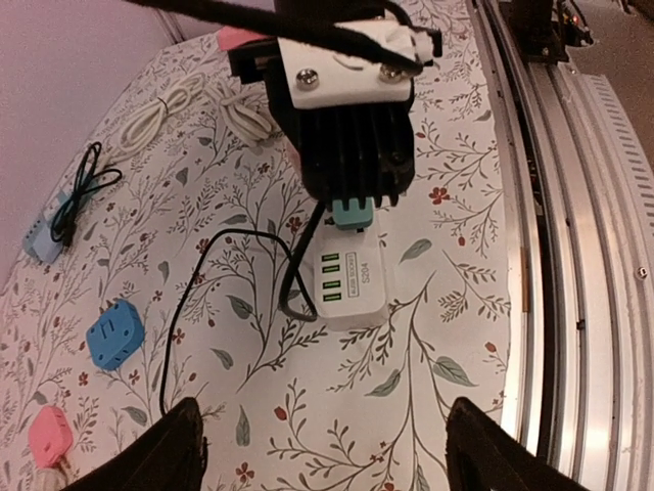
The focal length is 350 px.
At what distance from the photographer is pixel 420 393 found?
214mm

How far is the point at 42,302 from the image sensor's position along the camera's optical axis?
36.5cm

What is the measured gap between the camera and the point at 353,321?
9.30 inches

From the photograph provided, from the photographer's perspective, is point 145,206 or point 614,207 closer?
point 614,207

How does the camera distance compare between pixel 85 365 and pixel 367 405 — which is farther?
pixel 85 365

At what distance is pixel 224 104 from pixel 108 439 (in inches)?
15.52

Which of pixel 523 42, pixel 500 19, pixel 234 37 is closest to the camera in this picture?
pixel 523 42

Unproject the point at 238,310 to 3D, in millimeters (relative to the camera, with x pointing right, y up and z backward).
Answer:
(-72, -59, -284)

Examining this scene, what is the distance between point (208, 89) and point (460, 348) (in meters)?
0.511

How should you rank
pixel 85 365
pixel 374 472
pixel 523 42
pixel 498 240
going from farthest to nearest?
pixel 523 42
pixel 85 365
pixel 498 240
pixel 374 472

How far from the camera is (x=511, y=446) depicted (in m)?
0.064

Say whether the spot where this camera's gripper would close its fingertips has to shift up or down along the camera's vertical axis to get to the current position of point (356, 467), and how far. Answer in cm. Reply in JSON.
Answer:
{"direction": "down", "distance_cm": 9.9}

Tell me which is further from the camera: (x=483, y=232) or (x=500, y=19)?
(x=500, y=19)

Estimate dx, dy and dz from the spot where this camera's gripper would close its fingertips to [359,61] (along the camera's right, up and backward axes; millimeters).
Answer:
(10, 107, -5)

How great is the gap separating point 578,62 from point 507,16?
14.7 centimetres

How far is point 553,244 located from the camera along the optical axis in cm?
24.5

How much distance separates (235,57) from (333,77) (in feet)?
0.239

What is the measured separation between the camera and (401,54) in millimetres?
86

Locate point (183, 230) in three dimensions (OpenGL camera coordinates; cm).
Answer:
(-15.0, 1.0, -35.1)

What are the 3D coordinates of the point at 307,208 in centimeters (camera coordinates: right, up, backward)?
(-1.6, 2.9, -32.1)

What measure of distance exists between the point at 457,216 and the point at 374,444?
0.617 ft

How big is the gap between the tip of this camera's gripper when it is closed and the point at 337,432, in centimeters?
14.4

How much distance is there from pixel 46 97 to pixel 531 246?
0.773m

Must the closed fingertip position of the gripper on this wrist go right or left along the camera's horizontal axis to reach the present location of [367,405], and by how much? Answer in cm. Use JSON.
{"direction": "right", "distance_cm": 2.9}

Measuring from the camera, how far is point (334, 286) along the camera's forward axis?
240 mm

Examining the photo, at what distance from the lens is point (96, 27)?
0.536 m

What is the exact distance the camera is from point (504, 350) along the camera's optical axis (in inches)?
8.35
